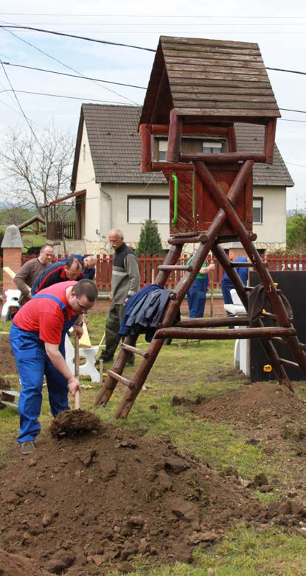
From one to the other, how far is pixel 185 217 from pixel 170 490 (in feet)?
11.1

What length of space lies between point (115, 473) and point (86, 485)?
0.22 metres

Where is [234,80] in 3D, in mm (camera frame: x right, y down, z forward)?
(880, -2230, 7156)

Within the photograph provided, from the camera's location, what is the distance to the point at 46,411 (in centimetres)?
744

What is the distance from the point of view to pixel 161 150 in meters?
31.7

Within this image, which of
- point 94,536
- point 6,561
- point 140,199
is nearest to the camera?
point 6,561

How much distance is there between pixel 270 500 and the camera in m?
4.90

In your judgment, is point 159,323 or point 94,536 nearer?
point 94,536

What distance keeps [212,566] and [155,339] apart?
2967 mm

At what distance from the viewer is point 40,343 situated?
5707mm

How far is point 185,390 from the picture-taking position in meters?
8.74

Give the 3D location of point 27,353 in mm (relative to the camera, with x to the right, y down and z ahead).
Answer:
(-1060, 552, 5629)

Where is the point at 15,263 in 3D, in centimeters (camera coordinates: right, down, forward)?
(-370, -67, 1798)

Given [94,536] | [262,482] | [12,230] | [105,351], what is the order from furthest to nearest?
[12,230], [105,351], [262,482], [94,536]

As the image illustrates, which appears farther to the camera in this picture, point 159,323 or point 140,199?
point 140,199

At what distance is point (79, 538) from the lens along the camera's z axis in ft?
13.4

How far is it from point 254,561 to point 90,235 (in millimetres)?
31323

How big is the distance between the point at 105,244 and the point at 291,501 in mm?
27748

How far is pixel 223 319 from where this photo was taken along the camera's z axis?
7.41 meters

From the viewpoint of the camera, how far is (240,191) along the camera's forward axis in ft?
22.6

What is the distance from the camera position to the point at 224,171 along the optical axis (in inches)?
276

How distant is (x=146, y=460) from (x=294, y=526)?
3.73 ft

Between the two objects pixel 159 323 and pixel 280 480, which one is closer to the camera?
pixel 280 480
